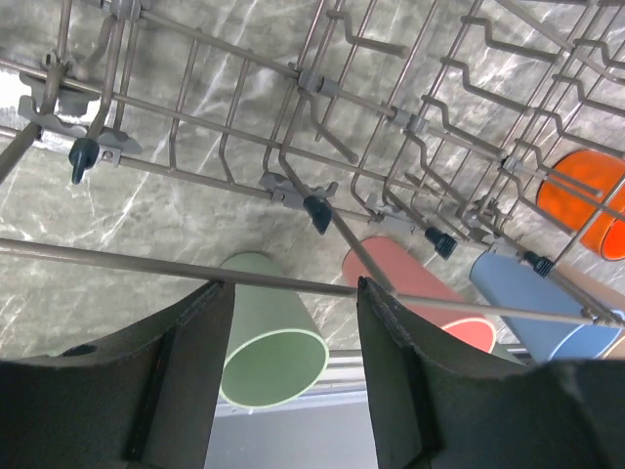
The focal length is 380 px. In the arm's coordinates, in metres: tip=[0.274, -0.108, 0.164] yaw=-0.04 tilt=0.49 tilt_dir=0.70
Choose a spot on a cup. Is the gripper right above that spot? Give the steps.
Cup: pixel (276, 354)
Where the gripper would land: (296, 282)
Error right in the picture ≈ 0.013 m, after correcting for the viewing angle (in raw pixels, the point is left of the landing spot)
Error up in the picture ≈ -0.144 m
Picture right, in the arm's axes = (cos(yaw), sin(yaw)) = (cos(-0.04), sin(-0.04)) = (0.999, -0.040)
Picture up, in the arm's axes = (-sin(yaw), cos(yaw)) = (0.040, 0.999)
Move = error right · picture right + error up · picture up = 0.013 · (0.999, -0.040) + (-0.144) · (0.040, 0.999) = (0.007, -0.144) m
Goal = tip + move = (0.274, -0.108) + (0.007, -0.144) = (0.281, -0.252) m
Length of the move = √(0.007² + (-0.144)²) = 0.144 m
Lined up (within 0.02 m)? 0.144 ≥ 0.02, so no
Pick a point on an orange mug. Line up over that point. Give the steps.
Orange mug: pixel (598, 170)
Where the gripper would land: (296, 282)
Error right in the picture ≈ 0.341 m
Error up in the picture ≈ -0.041 m, after correcting for the viewing angle (in raw pixels, the point is above the landing spot)
Picture right, in the arm's axes = (cos(yaw), sin(yaw)) = (cos(-0.04), sin(-0.04)) = (0.999, -0.040)
Picture up, in the arm's axes = (-sin(yaw), cos(yaw)) = (0.040, 0.999)
Move = error right · picture right + error up · picture up = 0.341 · (0.999, -0.040) + (-0.041) · (0.040, 0.999) = (0.339, -0.055) m
Goal = tip + move = (0.274, -0.108) + (0.339, -0.055) = (0.613, -0.163) m
Length of the move = √(0.339² + (-0.055)²) = 0.343 m
Lined up to begin with (within 0.02 m)? 0.343 ≥ 0.02, so no
